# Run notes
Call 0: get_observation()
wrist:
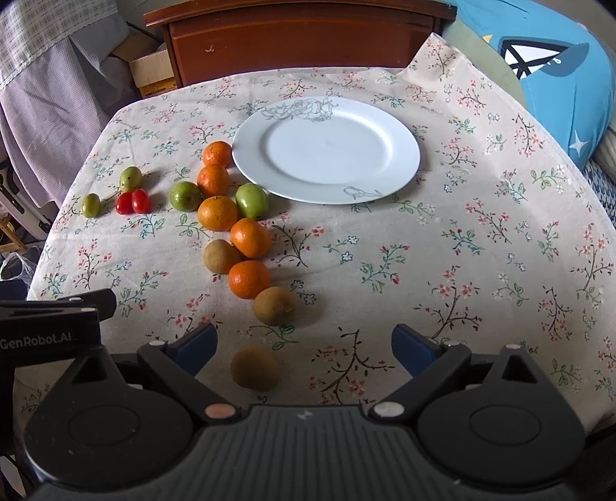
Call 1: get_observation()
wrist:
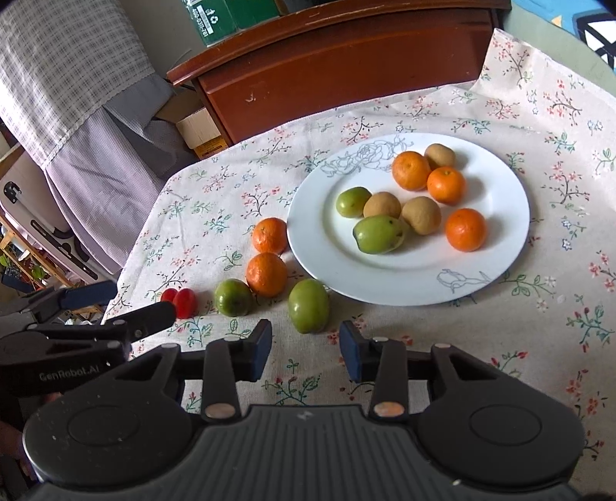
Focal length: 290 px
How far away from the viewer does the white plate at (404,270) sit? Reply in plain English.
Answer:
About 18.5 centimeters.
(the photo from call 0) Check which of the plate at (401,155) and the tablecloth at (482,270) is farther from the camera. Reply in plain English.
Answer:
I'd go with the plate.
